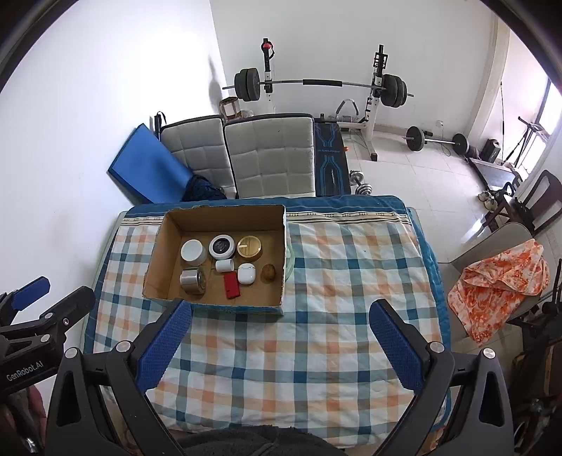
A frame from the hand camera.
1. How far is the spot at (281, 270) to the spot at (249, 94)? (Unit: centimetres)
161.9 centimetres.
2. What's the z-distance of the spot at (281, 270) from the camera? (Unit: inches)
21.6 inches.
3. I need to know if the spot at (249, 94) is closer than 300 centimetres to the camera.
Yes.
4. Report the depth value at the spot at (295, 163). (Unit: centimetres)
95.7 centimetres.
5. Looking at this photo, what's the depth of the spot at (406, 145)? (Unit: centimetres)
198.0 centimetres.
